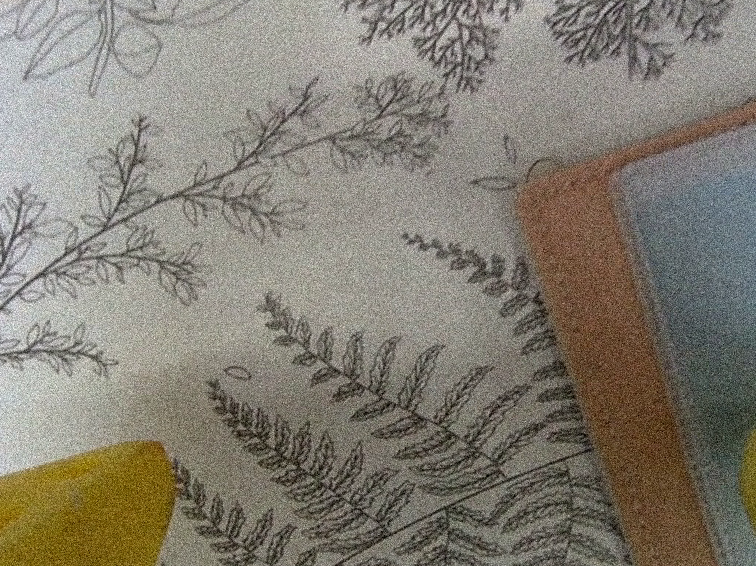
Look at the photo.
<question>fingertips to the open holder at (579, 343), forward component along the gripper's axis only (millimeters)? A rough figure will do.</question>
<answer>Around 17 millimeters</answer>
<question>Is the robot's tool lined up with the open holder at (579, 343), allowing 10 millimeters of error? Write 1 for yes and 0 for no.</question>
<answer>0</answer>
